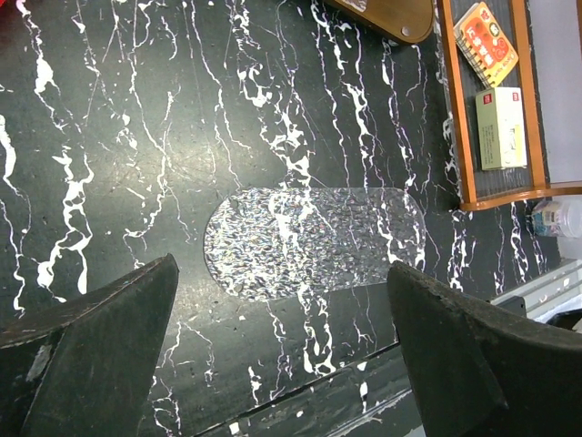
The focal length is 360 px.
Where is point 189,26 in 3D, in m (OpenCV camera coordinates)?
(-0.091, -0.186, 0.340)

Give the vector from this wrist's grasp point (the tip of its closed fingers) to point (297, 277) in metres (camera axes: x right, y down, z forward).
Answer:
(0.016, 0.043, 0.241)

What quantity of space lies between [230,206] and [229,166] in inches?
1.58

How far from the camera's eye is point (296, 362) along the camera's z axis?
0.390m

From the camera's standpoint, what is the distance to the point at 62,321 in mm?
80

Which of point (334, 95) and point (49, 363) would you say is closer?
point (49, 363)

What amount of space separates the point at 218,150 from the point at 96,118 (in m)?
0.109

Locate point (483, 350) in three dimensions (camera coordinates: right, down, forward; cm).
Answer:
(4.3, 2.8, 7.6)

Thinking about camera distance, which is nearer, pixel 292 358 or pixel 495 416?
pixel 495 416

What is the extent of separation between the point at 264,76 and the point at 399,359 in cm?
38.1

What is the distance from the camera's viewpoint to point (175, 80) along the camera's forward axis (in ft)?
1.094

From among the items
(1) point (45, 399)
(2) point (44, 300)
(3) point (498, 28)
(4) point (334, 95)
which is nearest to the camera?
(1) point (45, 399)

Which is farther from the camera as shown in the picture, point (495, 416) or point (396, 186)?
point (396, 186)

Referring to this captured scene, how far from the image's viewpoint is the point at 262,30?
0.374m

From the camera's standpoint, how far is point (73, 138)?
0.296 meters

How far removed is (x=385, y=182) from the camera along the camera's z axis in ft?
1.466

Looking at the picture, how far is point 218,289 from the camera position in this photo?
1.153 feet

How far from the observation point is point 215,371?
350mm

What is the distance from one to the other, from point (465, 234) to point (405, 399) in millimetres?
243

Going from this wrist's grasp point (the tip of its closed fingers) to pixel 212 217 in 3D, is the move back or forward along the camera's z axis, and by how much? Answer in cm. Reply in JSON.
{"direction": "forward", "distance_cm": 19.9}

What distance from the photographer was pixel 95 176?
0.303 metres

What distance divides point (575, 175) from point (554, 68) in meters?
0.181

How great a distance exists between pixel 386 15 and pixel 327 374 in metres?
0.424

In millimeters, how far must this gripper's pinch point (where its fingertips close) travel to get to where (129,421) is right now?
75

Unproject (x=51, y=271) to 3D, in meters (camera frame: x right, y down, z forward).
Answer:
(-0.191, 0.042, 0.289)

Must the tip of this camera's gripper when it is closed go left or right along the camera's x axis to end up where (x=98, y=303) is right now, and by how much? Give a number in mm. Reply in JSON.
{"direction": "left", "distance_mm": 47}

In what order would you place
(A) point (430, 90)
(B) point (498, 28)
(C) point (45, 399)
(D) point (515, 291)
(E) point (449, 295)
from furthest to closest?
(D) point (515, 291)
(B) point (498, 28)
(A) point (430, 90)
(E) point (449, 295)
(C) point (45, 399)
